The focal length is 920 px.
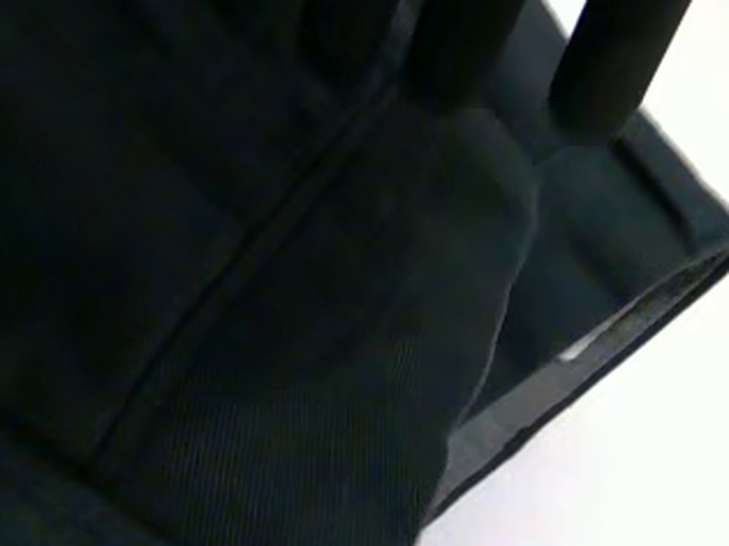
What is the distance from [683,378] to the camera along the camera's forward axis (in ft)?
1.089

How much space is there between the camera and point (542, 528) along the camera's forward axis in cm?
25.4

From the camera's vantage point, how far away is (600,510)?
27.2 centimetres

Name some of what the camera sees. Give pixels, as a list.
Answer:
- garment (320, 362)

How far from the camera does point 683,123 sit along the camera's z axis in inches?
17.11

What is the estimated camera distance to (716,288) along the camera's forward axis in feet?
1.241
